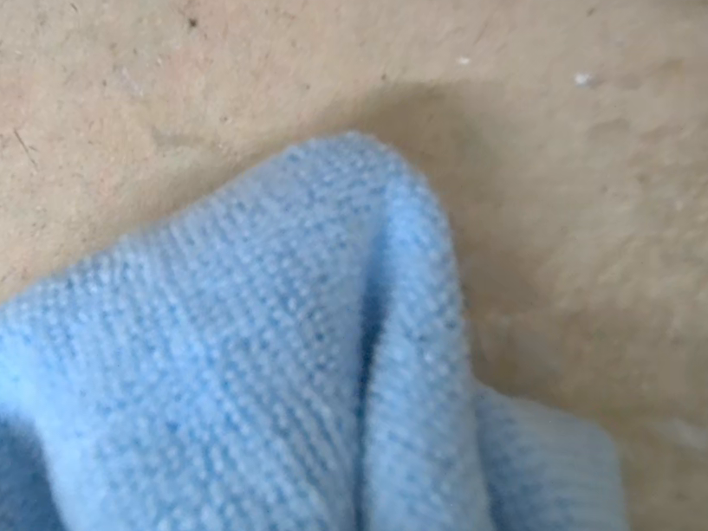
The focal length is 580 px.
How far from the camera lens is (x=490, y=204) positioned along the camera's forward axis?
0.104 m

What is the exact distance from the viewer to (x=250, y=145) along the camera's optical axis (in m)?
0.111

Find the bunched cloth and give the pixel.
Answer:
(219, 490)

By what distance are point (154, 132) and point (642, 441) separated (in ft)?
0.322

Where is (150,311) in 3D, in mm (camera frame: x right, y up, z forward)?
(-27, -6, 73)

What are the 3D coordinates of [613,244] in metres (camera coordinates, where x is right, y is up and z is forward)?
(0.039, 0.003, 0.101)

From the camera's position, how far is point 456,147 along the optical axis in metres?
0.105

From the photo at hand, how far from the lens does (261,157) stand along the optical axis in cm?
11.0

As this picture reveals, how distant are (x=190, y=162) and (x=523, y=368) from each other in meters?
0.069

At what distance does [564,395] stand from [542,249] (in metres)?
0.022

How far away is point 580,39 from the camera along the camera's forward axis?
4.12 inches

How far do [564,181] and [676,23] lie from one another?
2.8cm

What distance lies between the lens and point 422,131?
0.350 ft

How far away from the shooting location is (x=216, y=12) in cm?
11.5

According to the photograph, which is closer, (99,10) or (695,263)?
(695,263)

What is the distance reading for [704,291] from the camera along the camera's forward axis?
9.8 cm
